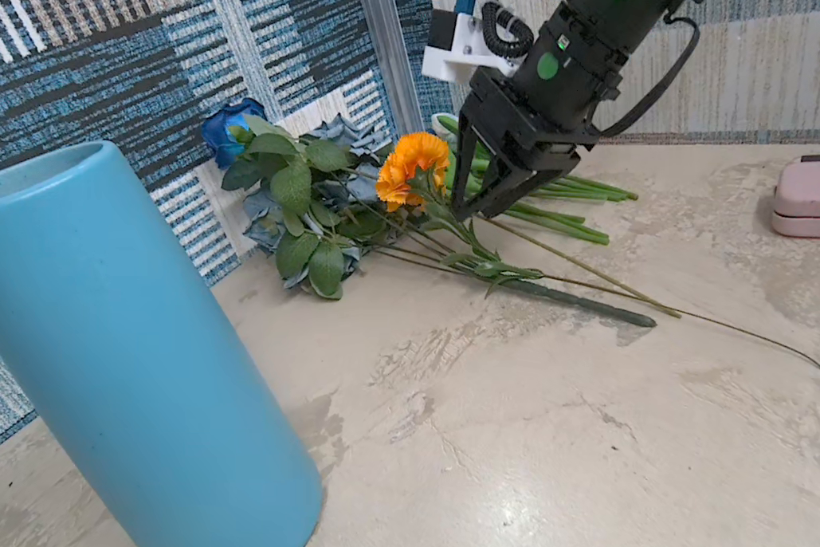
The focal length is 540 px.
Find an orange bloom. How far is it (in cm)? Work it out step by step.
Pixel: (420, 151)
Edges: (391, 211), (438, 138)
Size in pixels = sqrt((438 - 391)**2 + (211 - 138)**2) = 87 px
Real size ~ 7.4 cm
Depth = focal length * real size / size in pixels = 540 * 7.4 / 87 = 45.9 cm
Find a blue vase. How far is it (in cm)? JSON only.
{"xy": [101, 317], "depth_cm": 21.3}
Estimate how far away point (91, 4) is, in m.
0.515
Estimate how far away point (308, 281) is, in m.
0.551
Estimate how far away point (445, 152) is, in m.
0.491
